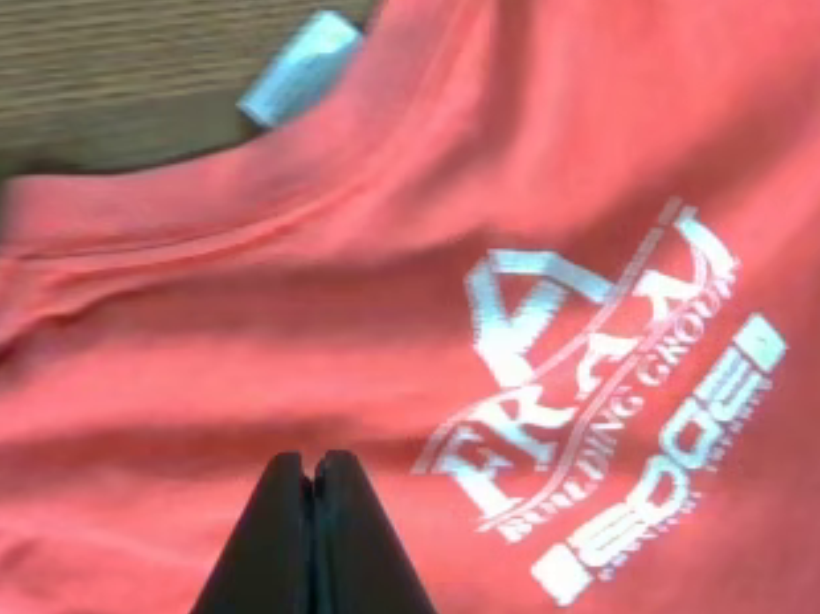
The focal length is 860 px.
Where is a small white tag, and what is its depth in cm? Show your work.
Position in the image: (305, 70)
Edges: (260, 123), (345, 21)
Size in the image = √((345 − 260)² + (123 − 21)²) = 133 px
Physical size ≈ 3.4 cm
Depth = focal length × physical size ÷ size in the image = 860 × 3.4 ÷ 133 = 22.0 cm
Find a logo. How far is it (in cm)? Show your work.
Position in the image: (527, 445)
Edges: (474, 504), (719, 240)
Size in the image = √((719 − 474)² + (504 − 240)²) = 360 px
Physical size ≈ 10.0 cm
Depth = focal length × physical size ÷ size in the image = 860 × 10.0 ÷ 360 = 23.9 cm
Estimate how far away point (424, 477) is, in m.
0.216
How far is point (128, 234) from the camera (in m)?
0.204
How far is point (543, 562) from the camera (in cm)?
22.3
